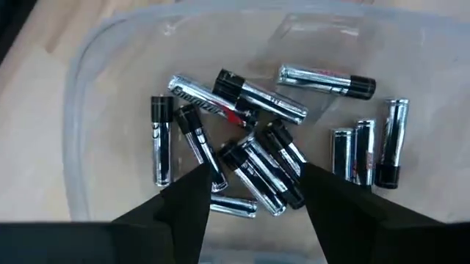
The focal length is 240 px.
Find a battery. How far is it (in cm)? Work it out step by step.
Location: (355, 86)
Edges: (278, 73), (375, 89)
Size in the image = √((375 - 278)² + (89 - 73)²) = 98 px
Physical size ≈ 4.7 cm
Distance = focal length × physical size / size in the image = 240 × 4.7 / 98 = 11.5 cm
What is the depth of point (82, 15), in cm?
13.2
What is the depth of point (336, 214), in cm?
7.7
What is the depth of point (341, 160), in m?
0.117
